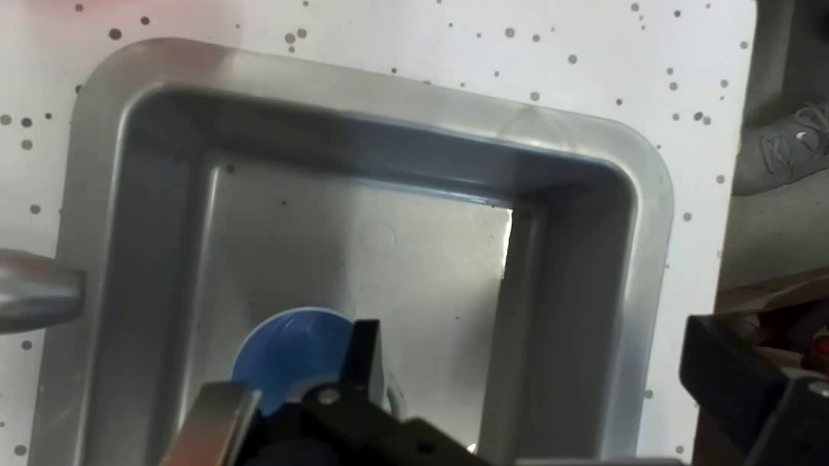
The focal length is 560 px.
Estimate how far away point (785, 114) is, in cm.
86.3
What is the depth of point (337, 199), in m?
0.253
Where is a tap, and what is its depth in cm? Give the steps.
Location: (18, 293)
Endpoints: (18, 251), (18, 331)
Span in pixels = 331 - 251 = 80 px
True span ≈ 2.0 cm
Depth = focal length * true span / span in pixels = 560 * 2.0 / 80 = 14.0 cm
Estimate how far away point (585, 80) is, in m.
0.190
